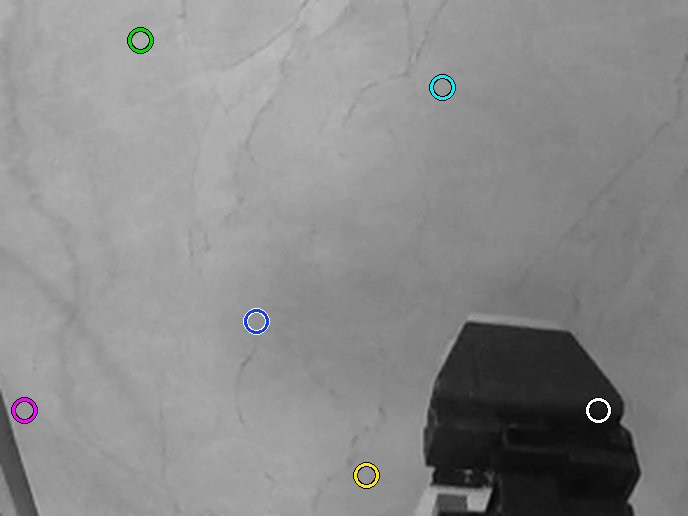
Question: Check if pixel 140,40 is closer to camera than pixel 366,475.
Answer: yes

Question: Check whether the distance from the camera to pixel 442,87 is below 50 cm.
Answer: yes

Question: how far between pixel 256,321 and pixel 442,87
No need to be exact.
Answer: 14 cm

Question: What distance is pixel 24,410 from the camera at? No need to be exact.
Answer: 46 cm

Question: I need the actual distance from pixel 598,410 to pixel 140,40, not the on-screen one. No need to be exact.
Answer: 18 cm

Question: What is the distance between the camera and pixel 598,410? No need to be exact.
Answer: 27 cm

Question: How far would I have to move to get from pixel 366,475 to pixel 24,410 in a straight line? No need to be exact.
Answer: 17 cm

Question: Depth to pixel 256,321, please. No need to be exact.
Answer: 39 cm

